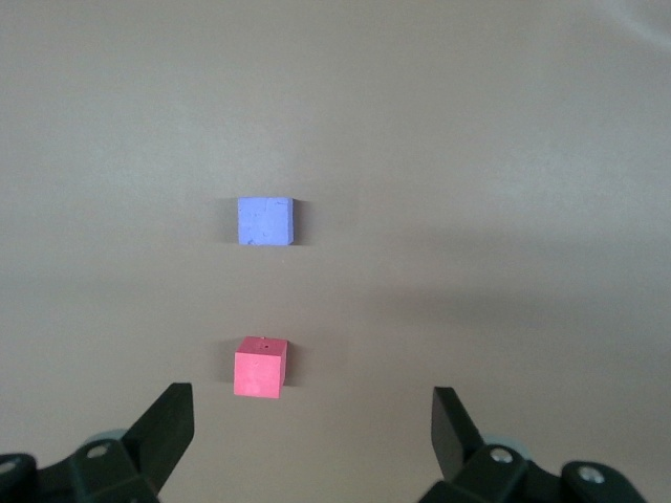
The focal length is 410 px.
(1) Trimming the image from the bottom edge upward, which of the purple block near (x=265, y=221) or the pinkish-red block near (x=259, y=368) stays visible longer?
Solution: the purple block
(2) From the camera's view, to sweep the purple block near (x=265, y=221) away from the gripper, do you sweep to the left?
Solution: yes
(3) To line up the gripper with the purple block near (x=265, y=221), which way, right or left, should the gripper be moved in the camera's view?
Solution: left
